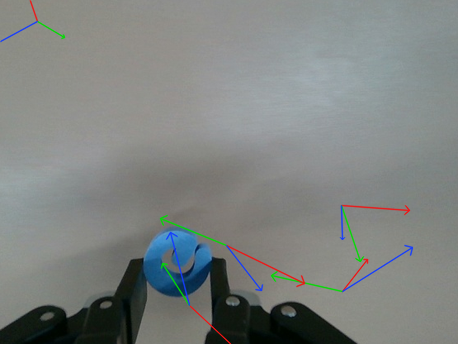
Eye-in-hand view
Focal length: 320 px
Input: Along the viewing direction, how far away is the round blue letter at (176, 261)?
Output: 15.2 centimetres.
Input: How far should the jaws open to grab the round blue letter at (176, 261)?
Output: 3.1 centimetres.
